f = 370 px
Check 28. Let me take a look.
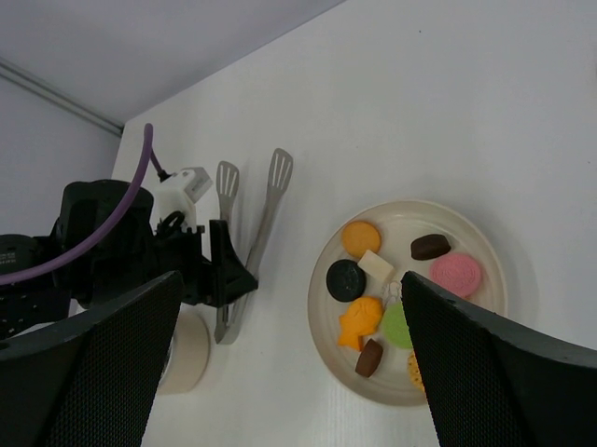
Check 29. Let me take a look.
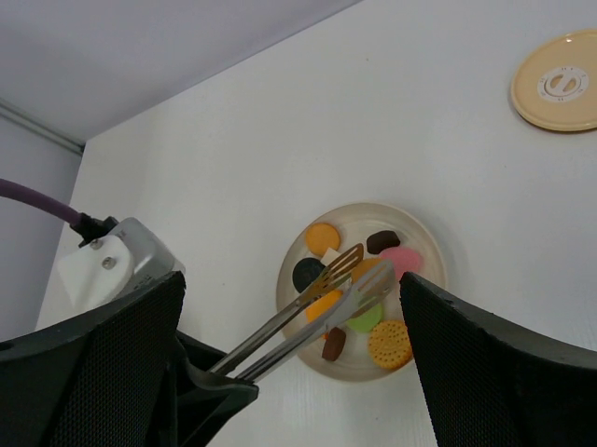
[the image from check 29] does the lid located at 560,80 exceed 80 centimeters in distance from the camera no
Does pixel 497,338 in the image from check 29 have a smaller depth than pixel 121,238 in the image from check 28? yes
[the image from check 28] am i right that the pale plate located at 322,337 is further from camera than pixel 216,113 no
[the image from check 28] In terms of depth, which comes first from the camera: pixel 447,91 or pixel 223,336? pixel 447,91
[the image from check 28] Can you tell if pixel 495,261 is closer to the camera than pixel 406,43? yes
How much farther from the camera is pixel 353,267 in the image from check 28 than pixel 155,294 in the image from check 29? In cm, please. 26.6
